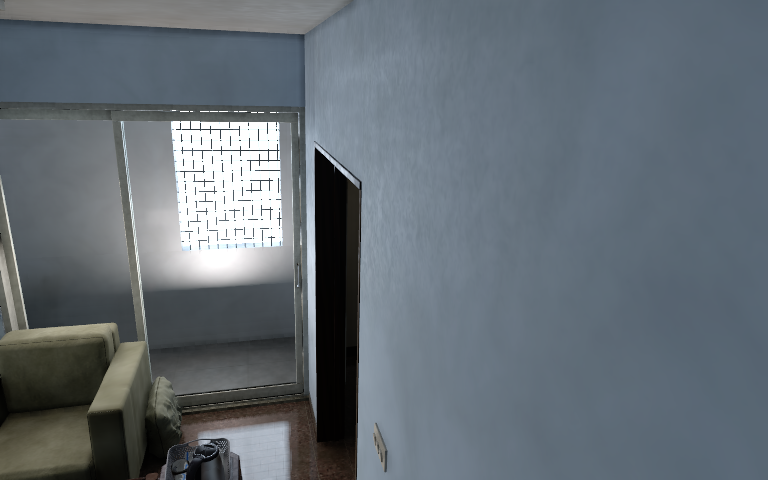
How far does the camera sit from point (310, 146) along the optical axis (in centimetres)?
332.6

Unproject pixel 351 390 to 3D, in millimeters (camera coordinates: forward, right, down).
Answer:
(4297, -266, 1231)

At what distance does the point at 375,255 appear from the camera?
172.9 centimetres

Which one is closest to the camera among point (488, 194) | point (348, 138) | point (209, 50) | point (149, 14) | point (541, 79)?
point (541, 79)

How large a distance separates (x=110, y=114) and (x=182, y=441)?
2236 millimetres

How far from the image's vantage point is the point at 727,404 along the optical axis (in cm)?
45.9

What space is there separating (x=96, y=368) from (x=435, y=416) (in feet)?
9.43

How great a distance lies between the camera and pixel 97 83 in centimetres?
315.7

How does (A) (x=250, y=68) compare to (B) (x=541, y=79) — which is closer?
(B) (x=541, y=79)

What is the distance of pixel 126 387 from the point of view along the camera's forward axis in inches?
121.78

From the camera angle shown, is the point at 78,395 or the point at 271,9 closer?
the point at 271,9

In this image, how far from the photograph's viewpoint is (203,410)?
394.3 cm

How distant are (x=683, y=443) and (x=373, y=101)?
135.3 centimetres

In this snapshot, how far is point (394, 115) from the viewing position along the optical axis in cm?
143.5

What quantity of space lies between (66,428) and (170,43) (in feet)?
7.86

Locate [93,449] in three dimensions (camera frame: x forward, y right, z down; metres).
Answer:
(2.893, -1.599, 1.153)

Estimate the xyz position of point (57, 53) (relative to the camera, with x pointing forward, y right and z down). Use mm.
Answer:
(3062, -1903, -1087)

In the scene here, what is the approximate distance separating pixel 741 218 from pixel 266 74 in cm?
329.4

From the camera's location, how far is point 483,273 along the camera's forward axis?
3.051 ft

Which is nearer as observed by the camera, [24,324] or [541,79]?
[541,79]

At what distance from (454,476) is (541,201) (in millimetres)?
677

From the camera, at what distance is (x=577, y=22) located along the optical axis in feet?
2.10

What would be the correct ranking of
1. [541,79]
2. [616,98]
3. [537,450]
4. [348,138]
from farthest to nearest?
1. [348,138]
2. [537,450]
3. [541,79]
4. [616,98]
